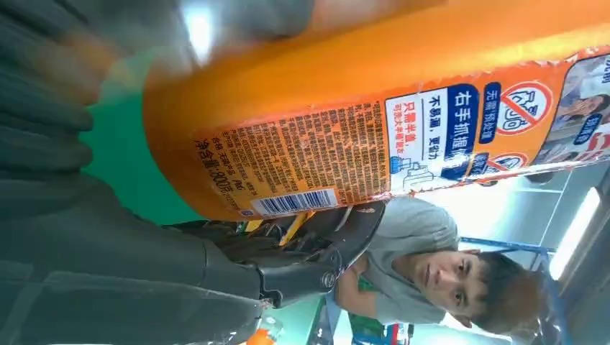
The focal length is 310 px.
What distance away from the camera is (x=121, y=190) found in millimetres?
281

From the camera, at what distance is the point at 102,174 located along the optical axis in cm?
26.5
